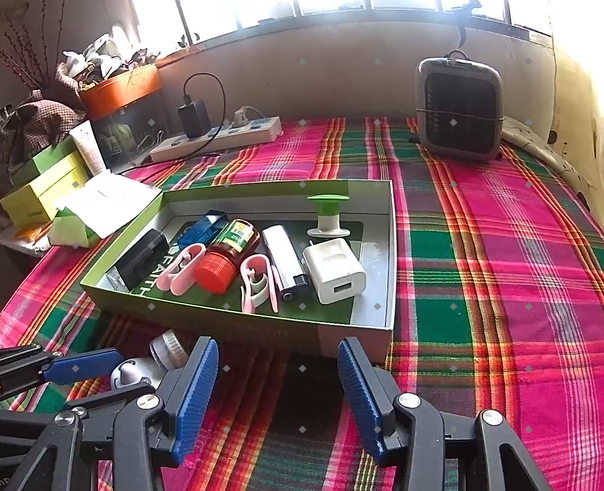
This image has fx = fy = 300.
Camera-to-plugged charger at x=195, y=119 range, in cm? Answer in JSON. {"estimate_cm": 48.7}
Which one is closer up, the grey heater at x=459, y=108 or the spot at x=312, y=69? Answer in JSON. {"estimate": "grey heater at x=459, y=108"}
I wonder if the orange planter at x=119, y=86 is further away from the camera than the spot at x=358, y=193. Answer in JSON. {"estimate": true}
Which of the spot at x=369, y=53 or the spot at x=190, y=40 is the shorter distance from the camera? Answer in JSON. {"estimate": "spot at x=369, y=53"}
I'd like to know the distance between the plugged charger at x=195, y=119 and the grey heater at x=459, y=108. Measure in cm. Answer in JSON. {"estimate_cm": 43.8}
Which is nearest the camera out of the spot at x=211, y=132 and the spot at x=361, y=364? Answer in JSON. {"estimate": "spot at x=361, y=364"}
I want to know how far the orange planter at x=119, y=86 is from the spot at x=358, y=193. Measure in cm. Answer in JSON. {"estimate_cm": 59.7}
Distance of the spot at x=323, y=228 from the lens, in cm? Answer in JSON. {"estimate_cm": 23.1}
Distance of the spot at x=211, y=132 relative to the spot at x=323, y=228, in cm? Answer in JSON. {"estimate_cm": 39.5}
